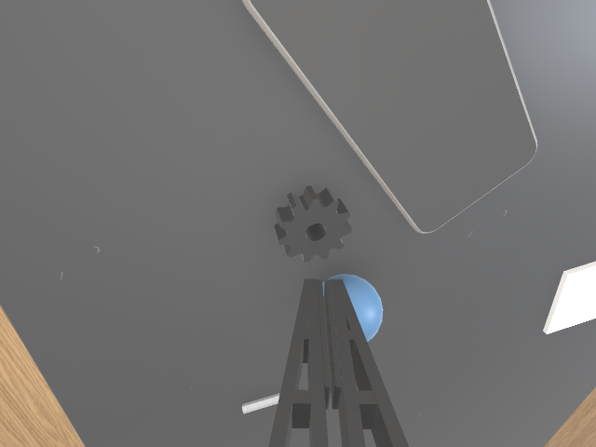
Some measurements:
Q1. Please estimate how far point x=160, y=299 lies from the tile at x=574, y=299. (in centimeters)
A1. about 30.2 centimeters

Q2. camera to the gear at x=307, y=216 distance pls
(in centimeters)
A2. about 16.3 centimeters

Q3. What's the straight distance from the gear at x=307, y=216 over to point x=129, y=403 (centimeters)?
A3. about 18.2 centimeters

